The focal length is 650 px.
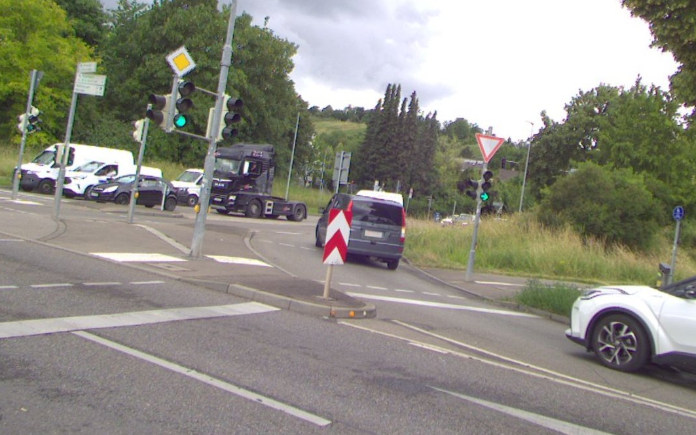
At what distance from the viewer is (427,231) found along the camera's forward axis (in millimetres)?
27340

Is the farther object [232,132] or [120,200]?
[120,200]

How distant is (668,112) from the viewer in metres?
33.8

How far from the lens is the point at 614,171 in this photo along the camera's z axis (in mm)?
33518

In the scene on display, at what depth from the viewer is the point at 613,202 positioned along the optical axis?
26.0 metres

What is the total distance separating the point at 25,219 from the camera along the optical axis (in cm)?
1569

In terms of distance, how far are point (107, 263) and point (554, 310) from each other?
859 centimetres

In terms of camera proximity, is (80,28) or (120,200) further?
(80,28)

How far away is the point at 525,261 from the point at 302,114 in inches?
2103

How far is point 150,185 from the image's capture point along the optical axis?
2967 centimetres

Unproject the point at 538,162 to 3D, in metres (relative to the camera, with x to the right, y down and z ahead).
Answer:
(13.14, -3.67, 43.85)

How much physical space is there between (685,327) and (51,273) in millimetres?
8160

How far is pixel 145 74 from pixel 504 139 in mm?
44845

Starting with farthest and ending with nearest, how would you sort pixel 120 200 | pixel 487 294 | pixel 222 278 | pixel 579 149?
pixel 579 149 → pixel 120 200 → pixel 487 294 → pixel 222 278

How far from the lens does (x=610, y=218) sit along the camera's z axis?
83.5 ft

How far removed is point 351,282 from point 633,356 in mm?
6486

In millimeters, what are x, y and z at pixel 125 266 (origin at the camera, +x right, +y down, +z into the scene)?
(-3537, 753, 10517)

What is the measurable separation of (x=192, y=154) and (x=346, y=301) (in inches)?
1959

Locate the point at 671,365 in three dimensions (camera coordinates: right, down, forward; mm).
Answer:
(3767, 1664, 7395)

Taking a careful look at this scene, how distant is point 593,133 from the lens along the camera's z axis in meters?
40.9

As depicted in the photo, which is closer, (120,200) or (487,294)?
(487,294)

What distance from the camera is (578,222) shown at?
25.8 m

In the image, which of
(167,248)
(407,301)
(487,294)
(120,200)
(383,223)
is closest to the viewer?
(407,301)
